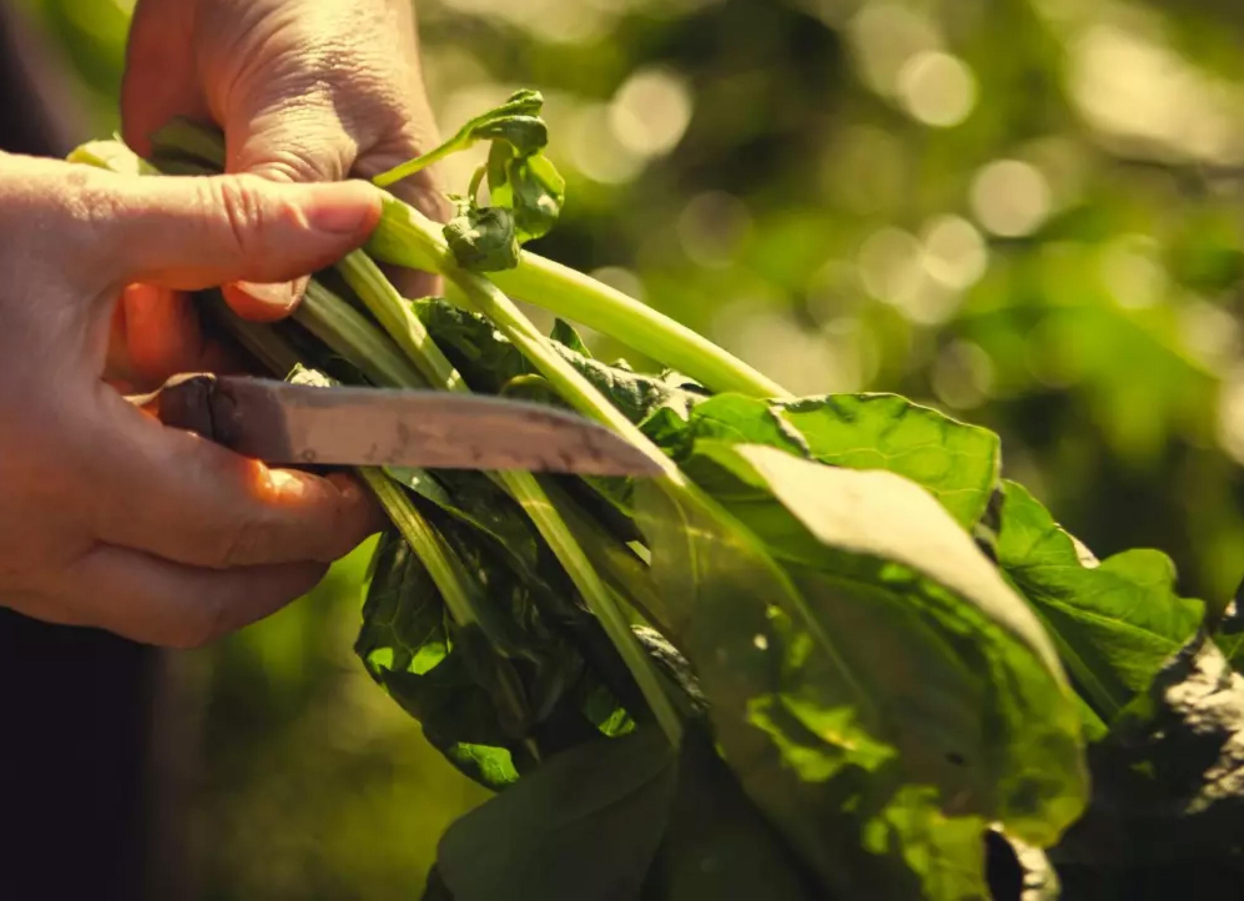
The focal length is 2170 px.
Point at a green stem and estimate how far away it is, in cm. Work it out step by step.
Location: (525, 495)
Endpoints: (361, 264), (682, 731)
Size in pixels = √((682 − 361)² + (731 − 264)²) = 567 px
True size ≈ 13.9 cm
Depth = focal length × true size / size in pixels = 2170 × 13.9 / 567 = 53.2 cm
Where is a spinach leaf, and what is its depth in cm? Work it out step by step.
Location: (847, 441)
Endpoints: (648, 408), (999, 465)
Size in pixels = √((999 − 648)² + (465 − 408)²) = 356 px
True size ≈ 8.3 cm
Depth = focal length × true size / size in pixels = 2170 × 8.3 / 356 = 50.6 cm
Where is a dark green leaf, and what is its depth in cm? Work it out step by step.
Location: (1095, 605)
Endpoints: (1003, 508), (1160, 667)
Size in pixels = √((1160 − 1003)² + (667 − 508)²) = 223 px
True size ≈ 5.3 cm
Depth = focal length × true size / size in pixels = 2170 × 5.3 / 223 = 51.6 cm
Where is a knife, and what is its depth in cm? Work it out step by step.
Location: (388, 427)
Endpoints: (131, 401), (657, 464)
Size in pixels = √((657 − 131)² + (464 − 401)²) = 530 px
True size ≈ 12.7 cm
Depth = focal length × true size / size in pixels = 2170 × 12.7 / 530 = 52.0 cm
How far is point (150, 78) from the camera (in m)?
0.71
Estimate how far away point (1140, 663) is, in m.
0.52
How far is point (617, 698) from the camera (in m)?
0.55
